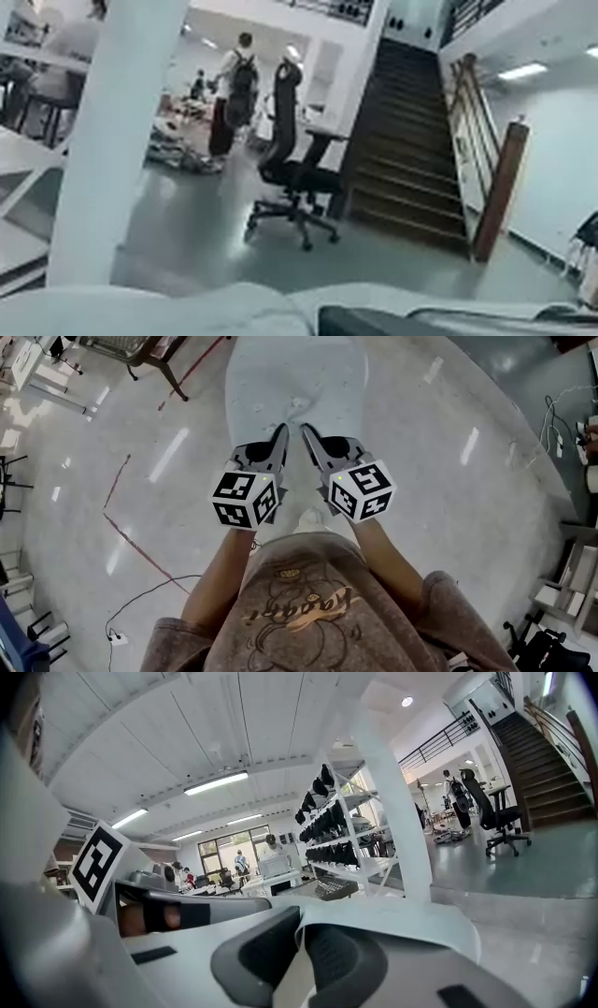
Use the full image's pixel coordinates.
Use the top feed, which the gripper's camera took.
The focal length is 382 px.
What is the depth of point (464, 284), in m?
2.359
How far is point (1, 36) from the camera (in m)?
0.915
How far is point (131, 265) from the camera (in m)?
1.467
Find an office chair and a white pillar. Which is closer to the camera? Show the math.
Office chair: pixel (301, 184), depth ≈ 241.5 cm
White pillar: pixel (164, 44), depth ≈ 144.4 cm
Comparison: 144.4 < 241.5
Closer to the camera: white pillar
